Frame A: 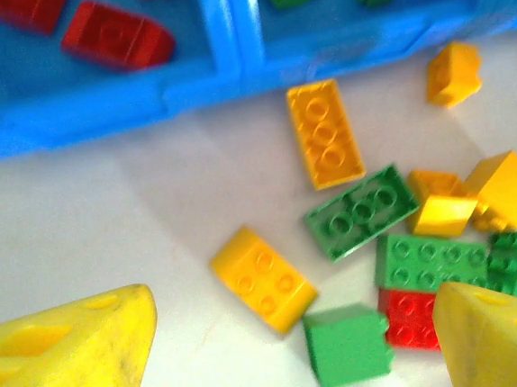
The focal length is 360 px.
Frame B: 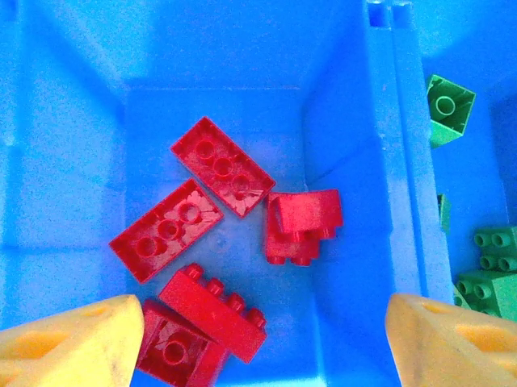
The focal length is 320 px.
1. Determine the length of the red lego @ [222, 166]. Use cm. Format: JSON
{"answer_cm": 6.4}
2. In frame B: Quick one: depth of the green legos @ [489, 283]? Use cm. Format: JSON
{"answer_cm": 19.9}
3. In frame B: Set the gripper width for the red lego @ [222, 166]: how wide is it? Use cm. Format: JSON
{"answer_cm": 3.2}
